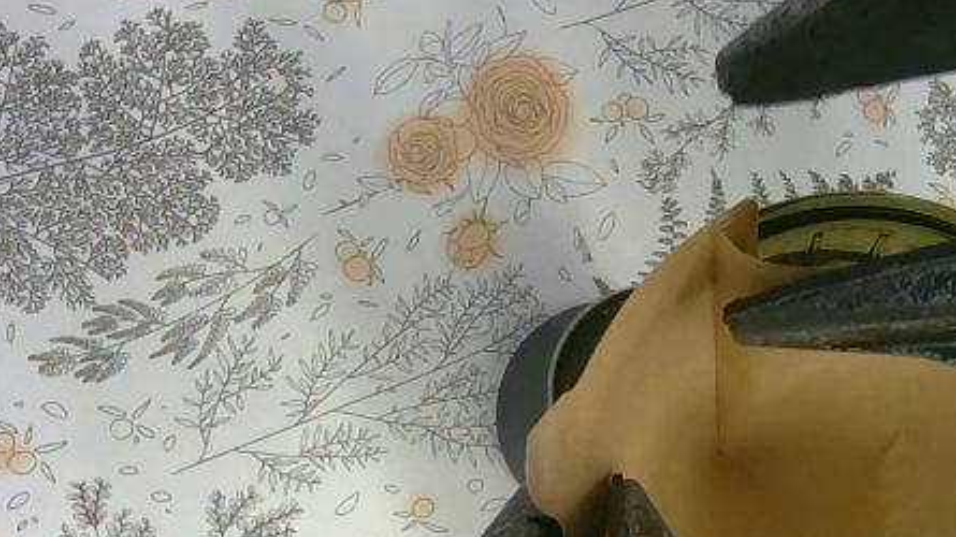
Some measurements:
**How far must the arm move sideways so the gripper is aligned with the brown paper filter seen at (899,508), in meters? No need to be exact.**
0.06 meters right to line up with the brown paper filter seen at (899,508).

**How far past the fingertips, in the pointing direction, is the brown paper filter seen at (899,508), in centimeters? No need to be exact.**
1 centimeter from the fingertips.

